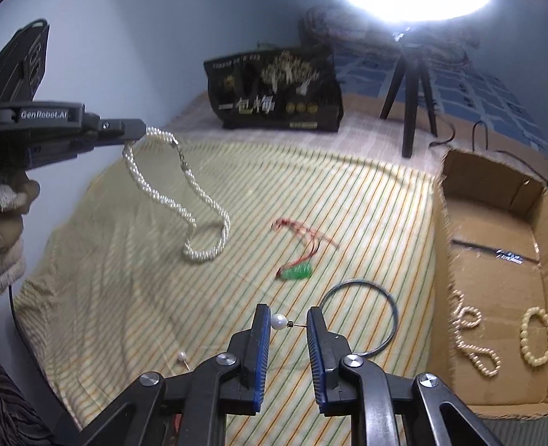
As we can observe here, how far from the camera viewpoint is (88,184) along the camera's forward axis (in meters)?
0.435

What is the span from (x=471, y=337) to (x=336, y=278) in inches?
5.50

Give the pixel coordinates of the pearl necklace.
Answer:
[201,224]

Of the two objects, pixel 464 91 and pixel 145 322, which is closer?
pixel 145 322

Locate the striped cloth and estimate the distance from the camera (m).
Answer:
(128, 289), 0.256 m

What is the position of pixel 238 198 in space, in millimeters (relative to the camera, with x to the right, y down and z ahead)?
(-45, -32, 319)

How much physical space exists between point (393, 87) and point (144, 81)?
1.744 ft

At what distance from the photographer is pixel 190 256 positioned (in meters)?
0.270

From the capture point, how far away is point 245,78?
1.269ft

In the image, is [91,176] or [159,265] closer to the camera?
[159,265]

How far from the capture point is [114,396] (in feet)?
0.562

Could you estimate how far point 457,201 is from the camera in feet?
0.797

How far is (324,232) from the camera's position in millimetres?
259

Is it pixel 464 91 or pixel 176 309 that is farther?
pixel 464 91

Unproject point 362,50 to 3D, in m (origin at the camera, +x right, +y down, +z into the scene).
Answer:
(0.366, -0.757, 0.851)

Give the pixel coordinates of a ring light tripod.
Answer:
(409, 97)

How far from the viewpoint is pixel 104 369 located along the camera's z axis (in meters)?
0.193

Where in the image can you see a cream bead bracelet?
(538, 336)

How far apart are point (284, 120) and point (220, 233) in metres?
0.242

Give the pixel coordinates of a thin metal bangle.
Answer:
(360, 318)

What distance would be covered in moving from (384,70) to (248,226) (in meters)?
0.784

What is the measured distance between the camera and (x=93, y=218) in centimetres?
36.4

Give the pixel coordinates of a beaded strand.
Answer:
(478, 349)
